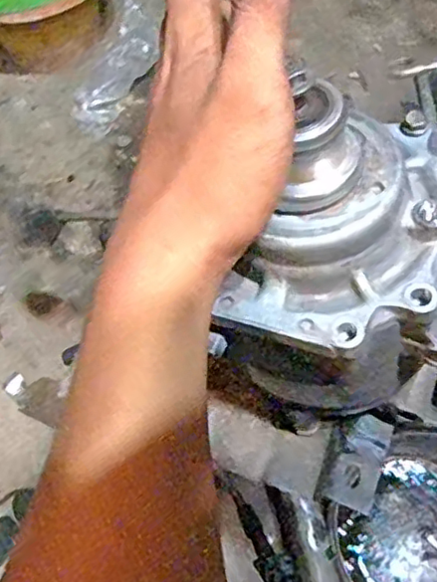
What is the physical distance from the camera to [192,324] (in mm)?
199

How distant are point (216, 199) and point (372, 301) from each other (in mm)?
79

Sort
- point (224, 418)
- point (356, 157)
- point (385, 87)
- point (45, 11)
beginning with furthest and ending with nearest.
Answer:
point (385, 87) → point (45, 11) → point (224, 418) → point (356, 157)

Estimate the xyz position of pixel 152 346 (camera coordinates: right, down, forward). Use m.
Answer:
(-0.020, 0.016, 0.188)

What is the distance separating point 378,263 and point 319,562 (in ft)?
1.514

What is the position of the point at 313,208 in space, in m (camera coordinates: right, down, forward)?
(0.036, -0.032, 0.232)

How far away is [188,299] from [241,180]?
0.136ft

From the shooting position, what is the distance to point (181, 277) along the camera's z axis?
7.68 inches

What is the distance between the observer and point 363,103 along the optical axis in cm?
98.4

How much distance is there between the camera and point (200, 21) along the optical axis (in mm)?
221

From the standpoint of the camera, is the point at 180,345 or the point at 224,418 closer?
the point at 180,345

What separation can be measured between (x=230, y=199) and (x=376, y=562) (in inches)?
23.86

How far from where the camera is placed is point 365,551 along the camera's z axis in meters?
0.687

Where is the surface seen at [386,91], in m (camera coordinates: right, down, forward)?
(0.280, -0.332, 0.987)

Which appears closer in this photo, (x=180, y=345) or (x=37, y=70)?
(x=180, y=345)

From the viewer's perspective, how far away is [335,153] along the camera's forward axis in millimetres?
235

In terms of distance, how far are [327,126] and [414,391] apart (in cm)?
16.1

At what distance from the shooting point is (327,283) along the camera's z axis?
0.242m

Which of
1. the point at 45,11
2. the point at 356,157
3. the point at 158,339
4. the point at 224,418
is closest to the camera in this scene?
the point at 158,339

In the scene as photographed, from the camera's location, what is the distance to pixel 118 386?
0.607ft

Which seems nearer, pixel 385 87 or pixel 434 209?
pixel 434 209

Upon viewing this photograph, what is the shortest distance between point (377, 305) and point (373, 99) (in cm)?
84.0

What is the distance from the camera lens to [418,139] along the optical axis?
0.270 meters
